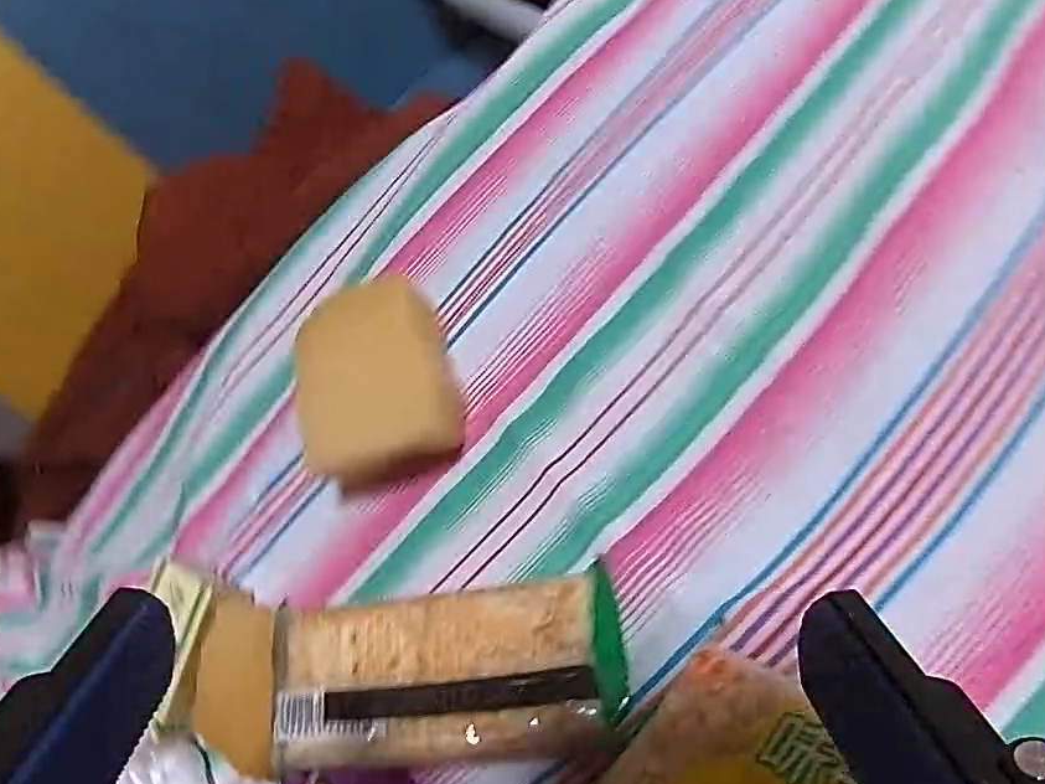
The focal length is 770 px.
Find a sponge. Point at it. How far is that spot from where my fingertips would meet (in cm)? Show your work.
Where the fingertips would meet: pixel (489, 582), depth ≈ 12.9 cm
Sponge: pixel (379, 405), depth ≈ 25.8 cm
Forward = object depth - fingertip depth = 25.8 - 12.9 = 12.9 cm
Right of the fingertips ≈ -3.6 cm
Down from the fingertips ≈ -2.5 cm
Distance = √(forward² + right² + down²) = √(12.9² + (-3.6)² + (-2.5)²) = 13.6 cm
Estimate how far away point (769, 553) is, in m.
0.192
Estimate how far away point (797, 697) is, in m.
0.155
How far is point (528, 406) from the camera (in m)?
0.265
